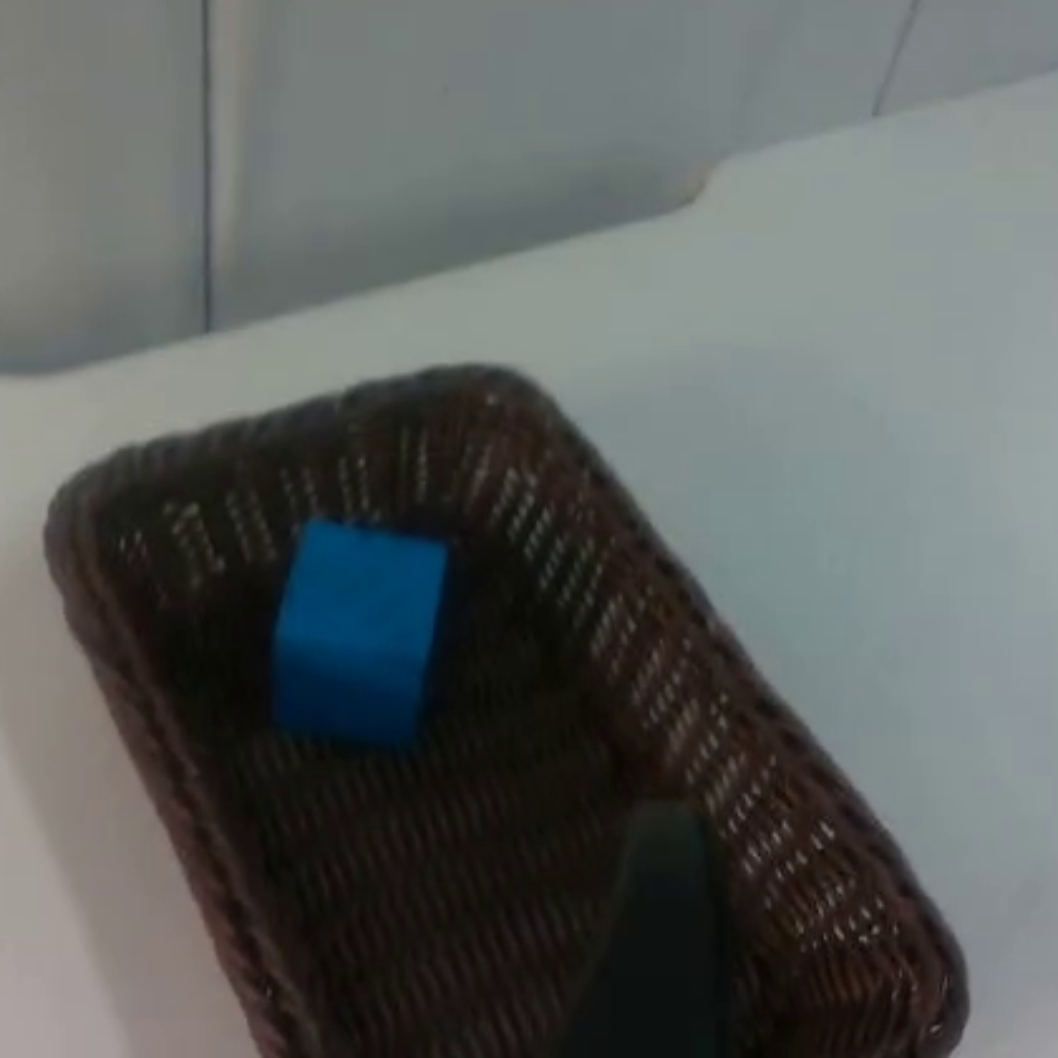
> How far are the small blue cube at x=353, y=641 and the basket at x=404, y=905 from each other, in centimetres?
8.6 cm
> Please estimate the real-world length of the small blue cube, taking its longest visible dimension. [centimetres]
6.9 cm
